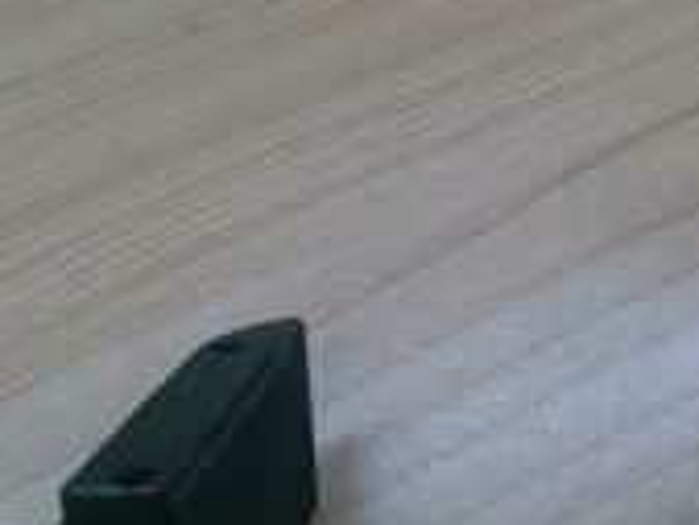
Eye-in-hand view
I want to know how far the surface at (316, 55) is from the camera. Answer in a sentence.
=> The surface at (316, 55) has a depth from the camera of 0.148 m.
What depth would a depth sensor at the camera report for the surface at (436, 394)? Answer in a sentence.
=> In camera coordinates, the surface at (436, 394) has a depth of 0.112 m.
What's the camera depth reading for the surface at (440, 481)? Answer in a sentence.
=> The surface at (440, 481) sits 0.106 m from the camera.
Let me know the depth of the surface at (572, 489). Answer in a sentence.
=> In this image, the depth of the surface at (572, 489) is roughly 0.102 m.
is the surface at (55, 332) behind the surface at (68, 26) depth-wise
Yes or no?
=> No.
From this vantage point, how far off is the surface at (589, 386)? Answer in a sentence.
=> Seen from the camera, the surface at (589, 386) lies at a depth of 0.109 m.
